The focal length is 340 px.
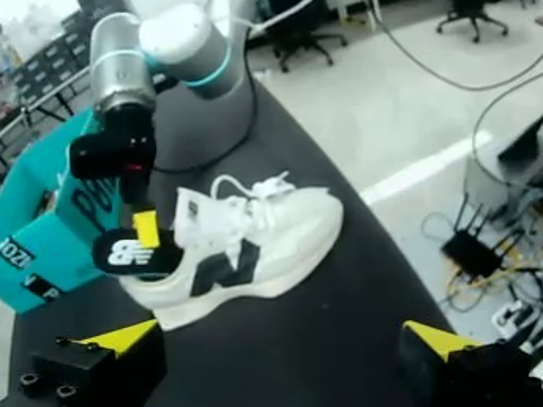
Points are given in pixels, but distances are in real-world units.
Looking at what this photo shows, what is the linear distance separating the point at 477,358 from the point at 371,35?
3189mm

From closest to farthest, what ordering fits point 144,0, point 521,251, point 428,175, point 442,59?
point 521,251 → point 428,175 → point 442,59 → point 144,0

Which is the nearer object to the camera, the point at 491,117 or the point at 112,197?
the point at 112,197

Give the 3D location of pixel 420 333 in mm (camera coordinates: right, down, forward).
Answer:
(47, 42, 94)

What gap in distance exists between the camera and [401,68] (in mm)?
2154

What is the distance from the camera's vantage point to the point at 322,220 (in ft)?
1.279

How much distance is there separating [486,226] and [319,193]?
3.007 feet

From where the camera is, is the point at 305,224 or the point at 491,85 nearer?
the point at 305,224

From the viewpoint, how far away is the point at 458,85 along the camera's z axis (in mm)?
1800

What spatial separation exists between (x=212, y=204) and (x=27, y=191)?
668 millimetres

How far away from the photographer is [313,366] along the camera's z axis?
0.322 metres

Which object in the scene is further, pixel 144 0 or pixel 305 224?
pixel 144 0

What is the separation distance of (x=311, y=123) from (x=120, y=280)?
69.58 inches

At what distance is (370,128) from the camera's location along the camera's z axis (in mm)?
1785

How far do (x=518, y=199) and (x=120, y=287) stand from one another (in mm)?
1089

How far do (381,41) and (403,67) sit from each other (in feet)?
1.856

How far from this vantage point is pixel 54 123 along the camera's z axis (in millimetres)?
2974

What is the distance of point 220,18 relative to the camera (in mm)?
443

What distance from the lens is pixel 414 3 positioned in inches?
122.13

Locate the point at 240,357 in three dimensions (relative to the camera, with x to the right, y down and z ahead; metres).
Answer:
(-0.036, 0.177, 0.353)

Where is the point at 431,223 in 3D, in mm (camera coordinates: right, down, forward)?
(587, 74, 1125)

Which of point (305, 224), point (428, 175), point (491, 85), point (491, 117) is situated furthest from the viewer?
point (491, 85)

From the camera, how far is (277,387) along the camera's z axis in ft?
1.040
